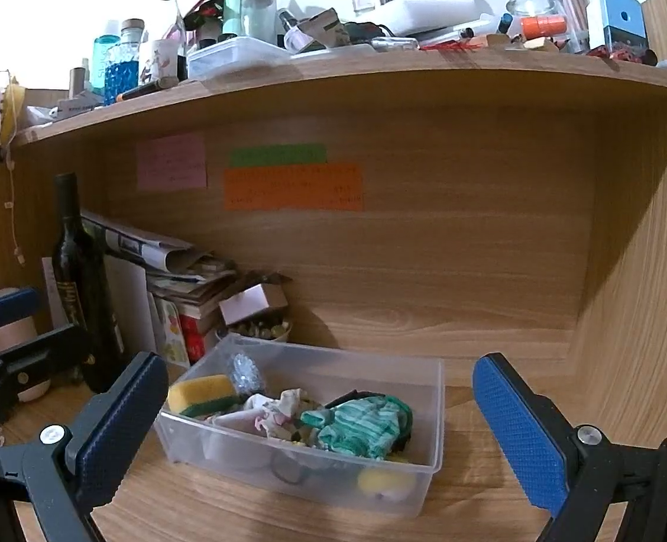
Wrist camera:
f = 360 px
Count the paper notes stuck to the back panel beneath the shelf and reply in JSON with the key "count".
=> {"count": 3}
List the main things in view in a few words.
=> Plastic bin, sponge, cloths, bottle, papers, sticky notes, shelf, grippers
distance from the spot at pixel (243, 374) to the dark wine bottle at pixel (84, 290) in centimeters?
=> 22.8
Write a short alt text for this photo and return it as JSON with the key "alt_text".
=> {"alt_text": "A clear plastic bin of cloths and a sponge on a wooden surface, below a cluttered shelf, with blue-padded grippers at the sides."}
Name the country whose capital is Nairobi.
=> Nairobi is the capital of Kenya.
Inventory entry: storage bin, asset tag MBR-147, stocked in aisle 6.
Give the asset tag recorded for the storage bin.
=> MBR-147
